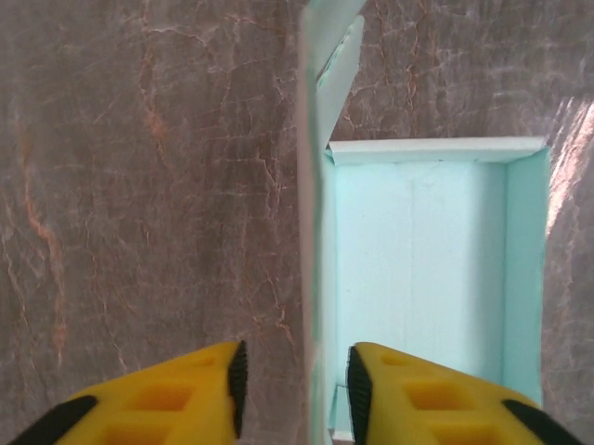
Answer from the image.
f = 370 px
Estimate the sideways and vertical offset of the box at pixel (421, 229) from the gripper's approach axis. right: 2.9 inches, down: 1.0 inches
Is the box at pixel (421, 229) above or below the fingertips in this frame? above
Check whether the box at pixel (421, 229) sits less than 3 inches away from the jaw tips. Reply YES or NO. NO
